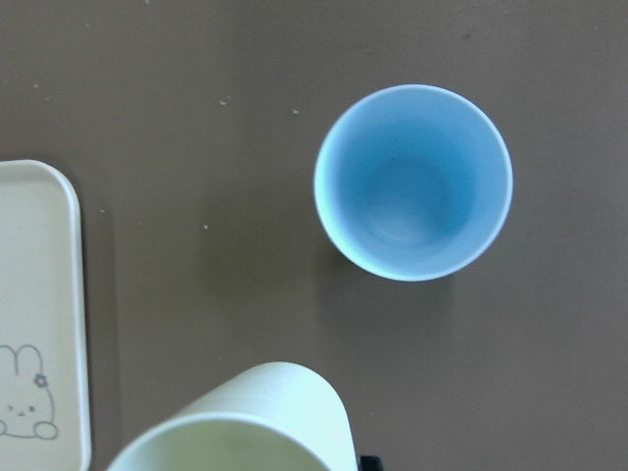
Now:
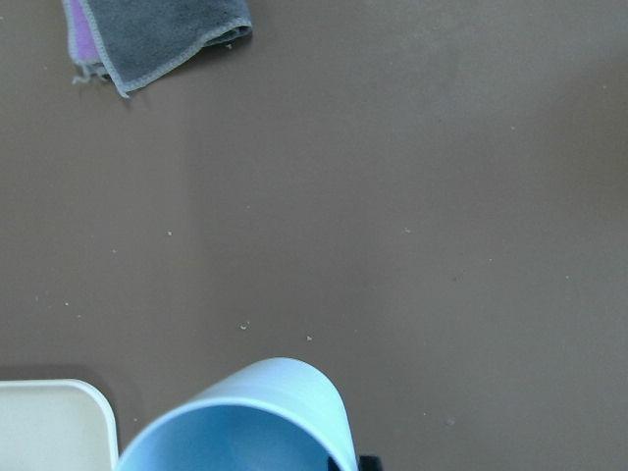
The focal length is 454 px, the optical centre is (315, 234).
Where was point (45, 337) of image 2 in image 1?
[11, 121]
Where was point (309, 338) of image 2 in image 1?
[296, 111]
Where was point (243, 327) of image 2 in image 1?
[224, 101]
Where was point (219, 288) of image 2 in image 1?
[199, 59]
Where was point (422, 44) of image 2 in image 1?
out of view
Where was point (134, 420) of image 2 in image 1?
[101, 210]
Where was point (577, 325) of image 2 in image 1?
[608, 85]
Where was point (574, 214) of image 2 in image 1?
out of view
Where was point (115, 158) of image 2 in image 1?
out of view
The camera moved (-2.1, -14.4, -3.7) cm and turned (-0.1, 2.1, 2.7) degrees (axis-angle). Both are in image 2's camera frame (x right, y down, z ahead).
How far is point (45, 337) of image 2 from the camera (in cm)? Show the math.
In image 1: (11, 121)
Lens distortion: small
With the camera's turn undone = (11, 121) rotated by (0.1, -2.1, -2.7) degrees = (-19, 132)
Parallax in y = 132 − 337 = -205 px
Pixels from centre = 132 − 234 = -102 px
Depth = (focal length × move down − pixels from centre × move ahead) ÷ parallax = (454 × (-14.4) − (-102) × (-3.7)) ÷ (-205) = (-6537.6 − 377.4) ÷ (-205) = -6915 ÷ (-205) = 33.7 cm
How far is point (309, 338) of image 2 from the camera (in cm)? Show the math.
In image 1: (296, 111)
Lens distortion: small
With the camera's turn undone = (296, 111) rotated by (0.1, -2.1, -2.7) degrees = (273, 111)
Parallax in y = 111 − 338 = -227 px
Pixels from centre = 111 − 234 = -123 px
Depth = (focal length × move down − pixels from centre × move ahead) ÷ parallax = (454 × (-14.4) − (-123) × (-3.7)) ÷ (-227) = (-6537.6 − 455.1) ÷ (-227) = -6992.7 ÷ (-227) = 30.8 cm
